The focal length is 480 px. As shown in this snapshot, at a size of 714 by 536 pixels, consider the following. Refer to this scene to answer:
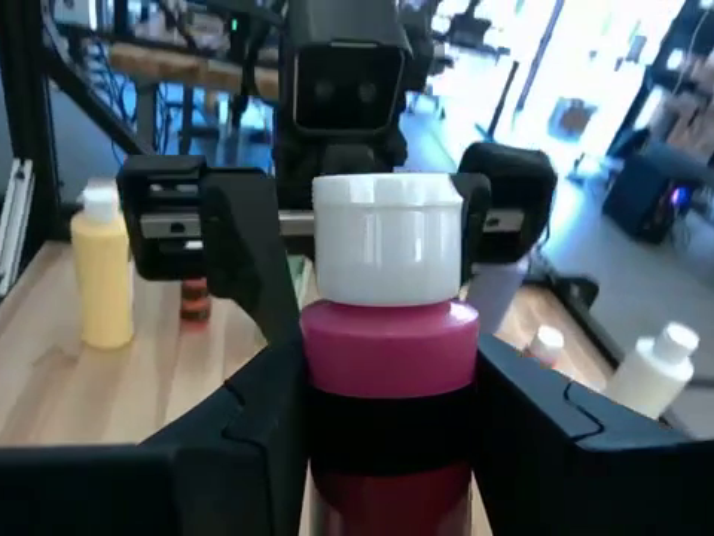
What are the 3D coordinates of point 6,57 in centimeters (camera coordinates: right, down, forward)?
(-35.1, -21.1, 47.0)

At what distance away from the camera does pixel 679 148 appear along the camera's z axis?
3.40 meters

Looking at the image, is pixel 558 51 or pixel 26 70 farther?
pixel 558 51

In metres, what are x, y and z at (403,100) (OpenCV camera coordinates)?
(0.020, -0.072, 0.207)

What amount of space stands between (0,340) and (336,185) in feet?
1.68

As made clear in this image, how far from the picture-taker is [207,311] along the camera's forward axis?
520 mm

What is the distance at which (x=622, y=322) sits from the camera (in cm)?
236.7

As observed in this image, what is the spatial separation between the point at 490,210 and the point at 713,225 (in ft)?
11.97

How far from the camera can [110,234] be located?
0.41m

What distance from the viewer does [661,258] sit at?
3.12 meters

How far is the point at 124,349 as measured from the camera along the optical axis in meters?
0.48

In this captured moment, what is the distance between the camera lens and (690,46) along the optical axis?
3542mm

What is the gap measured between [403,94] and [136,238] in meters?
0.13

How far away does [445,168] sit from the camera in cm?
340.3

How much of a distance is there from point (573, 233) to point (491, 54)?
1962 millimetres

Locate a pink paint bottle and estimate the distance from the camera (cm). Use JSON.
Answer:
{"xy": [390, 350], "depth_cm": 7.7}

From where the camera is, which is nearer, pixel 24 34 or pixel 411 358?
pixel 411 358

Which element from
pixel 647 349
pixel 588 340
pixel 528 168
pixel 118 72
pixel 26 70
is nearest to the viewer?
pixel 528 168
